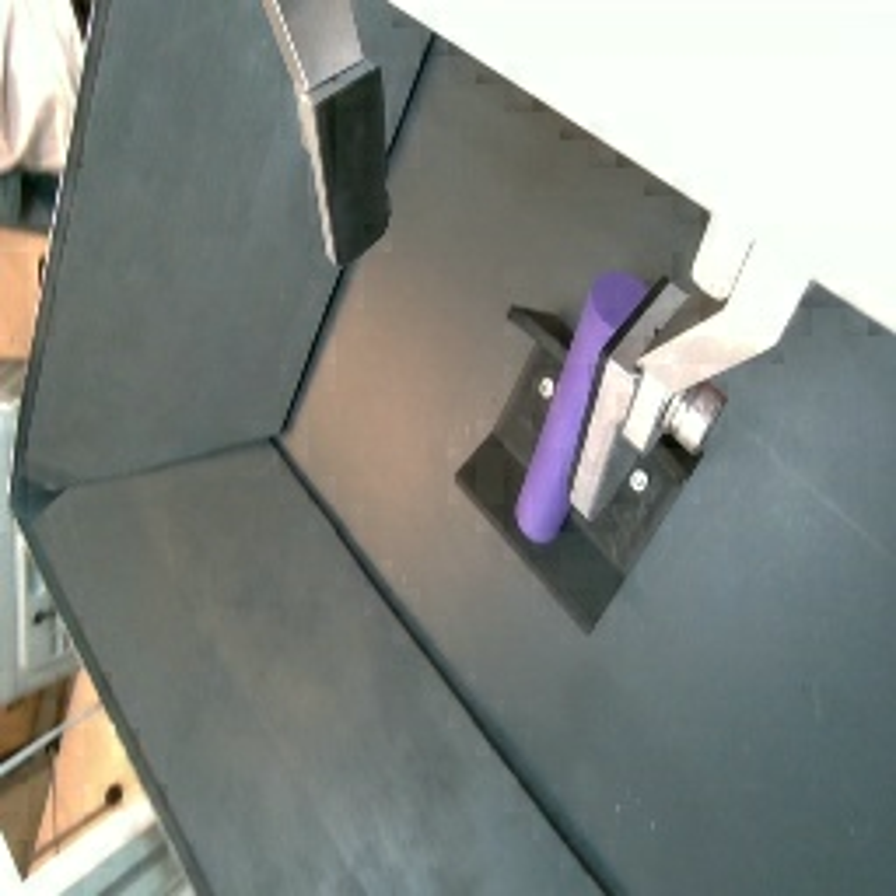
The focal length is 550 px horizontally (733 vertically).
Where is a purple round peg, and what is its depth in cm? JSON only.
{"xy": [544, 505], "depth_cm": 33.9}
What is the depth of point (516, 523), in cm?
37.3
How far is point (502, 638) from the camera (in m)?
0.42
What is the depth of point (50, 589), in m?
0.48
